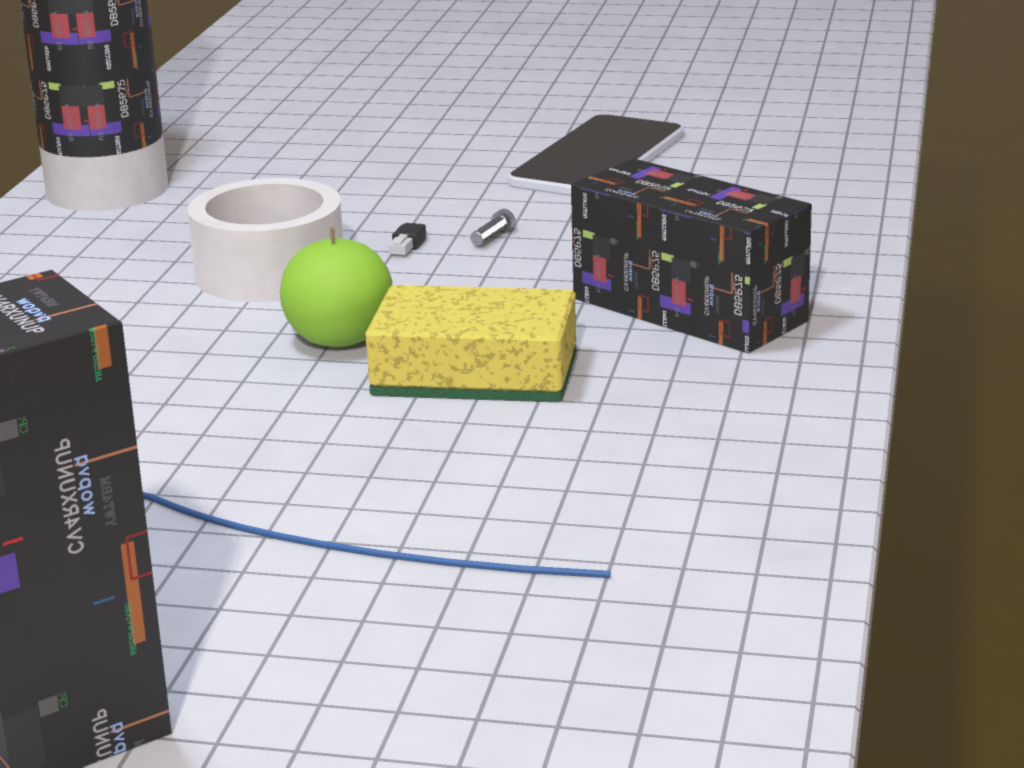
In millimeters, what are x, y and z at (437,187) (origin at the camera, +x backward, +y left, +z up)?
(-1522, 54, 141)

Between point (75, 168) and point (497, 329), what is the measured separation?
44.2 centimetres

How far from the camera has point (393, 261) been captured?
1.394m

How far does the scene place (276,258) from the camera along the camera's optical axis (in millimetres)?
1327

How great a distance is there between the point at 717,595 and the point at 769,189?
56.0cm

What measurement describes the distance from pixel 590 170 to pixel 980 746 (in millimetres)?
923

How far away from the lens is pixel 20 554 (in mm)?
834

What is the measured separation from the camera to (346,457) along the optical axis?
1.138m

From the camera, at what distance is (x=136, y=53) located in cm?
147.2

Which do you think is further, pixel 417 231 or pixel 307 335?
pixel 417 231

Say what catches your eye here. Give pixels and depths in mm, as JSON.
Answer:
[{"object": "sponge", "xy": [472, 343], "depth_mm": 1182}]

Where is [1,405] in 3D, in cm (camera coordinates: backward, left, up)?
(-80.7, 19.5, -0.8)

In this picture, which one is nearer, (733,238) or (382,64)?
(733,238)

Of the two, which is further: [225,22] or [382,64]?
[225,22]

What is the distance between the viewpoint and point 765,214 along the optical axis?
4.049 ft

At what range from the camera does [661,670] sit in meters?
0.939

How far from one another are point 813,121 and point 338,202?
0.445 m

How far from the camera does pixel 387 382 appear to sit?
1200 mm
